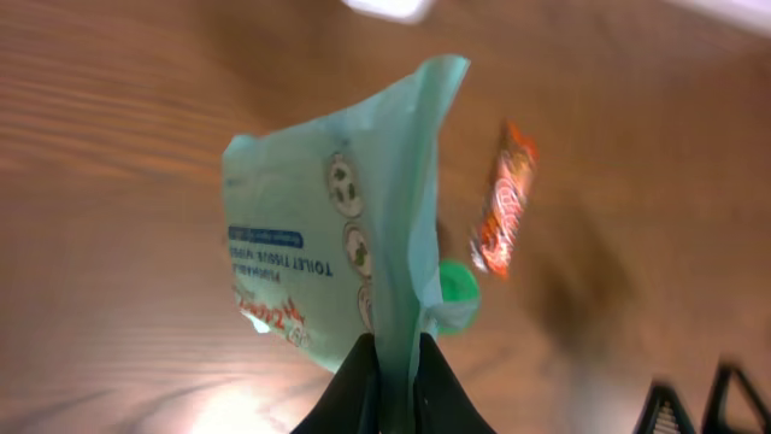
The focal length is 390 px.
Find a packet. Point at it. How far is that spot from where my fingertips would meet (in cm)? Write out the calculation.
Where the fingertips would meet: pixel (384, 356), depth ≈ 9.5 cm
Packet: pixel (494, 236), depth ≈ 47.5 cm
Forward = object depth − fingertip depth = 47.5 − 9.5 = 38.0 cm
Right of the fingertips ≈ 13.0 cm
Down from the fingertips ≈ -1.1 cm
Total distance = √(forward² + right² + down²) = √(38.0² + 13.0² + (-1.1)²) = 40.2 cm
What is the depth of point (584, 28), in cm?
56.0
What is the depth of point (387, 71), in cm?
44.2
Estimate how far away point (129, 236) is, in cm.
34.3
